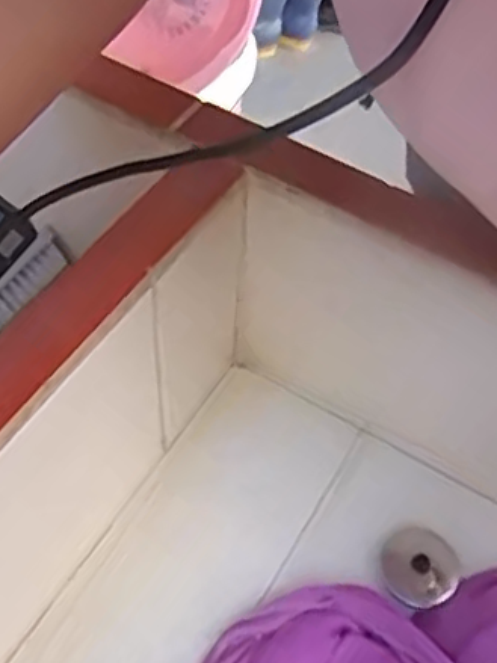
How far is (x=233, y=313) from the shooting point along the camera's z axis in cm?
60.8

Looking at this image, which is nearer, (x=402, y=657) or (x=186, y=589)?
(x=402, y=657)

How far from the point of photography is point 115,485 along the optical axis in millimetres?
547

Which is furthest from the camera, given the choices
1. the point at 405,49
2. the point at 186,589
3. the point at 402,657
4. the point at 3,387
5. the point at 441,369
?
the point at 441,369

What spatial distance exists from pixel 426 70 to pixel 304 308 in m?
0.38

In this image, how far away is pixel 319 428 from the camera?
1.921ft

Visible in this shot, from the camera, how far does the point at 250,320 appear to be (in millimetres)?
612

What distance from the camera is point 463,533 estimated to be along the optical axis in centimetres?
53.9

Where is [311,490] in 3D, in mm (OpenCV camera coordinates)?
(40, 98, 560)

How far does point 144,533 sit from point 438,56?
1.230 ft

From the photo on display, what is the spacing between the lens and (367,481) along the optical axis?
563mm

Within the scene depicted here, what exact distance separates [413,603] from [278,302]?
0.699 feet

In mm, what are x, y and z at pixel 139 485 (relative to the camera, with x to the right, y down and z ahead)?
(-65, 92, 550)

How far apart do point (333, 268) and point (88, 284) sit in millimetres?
247

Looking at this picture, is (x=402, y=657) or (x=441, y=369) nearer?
(x=402, y=657)

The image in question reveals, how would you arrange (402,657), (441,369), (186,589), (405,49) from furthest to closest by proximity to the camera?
(441,369) > (186,589) > (402,657) > (405,49)

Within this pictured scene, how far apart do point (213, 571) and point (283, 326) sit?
0.559 ft

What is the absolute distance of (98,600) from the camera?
0.52 m

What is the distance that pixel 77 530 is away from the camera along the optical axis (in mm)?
532

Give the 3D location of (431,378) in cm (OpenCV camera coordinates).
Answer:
(12.3, 3.1, 59.1)

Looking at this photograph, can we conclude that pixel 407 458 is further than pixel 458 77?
Yes

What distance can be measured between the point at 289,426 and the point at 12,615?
0.20 m

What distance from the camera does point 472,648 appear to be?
47.8 cm
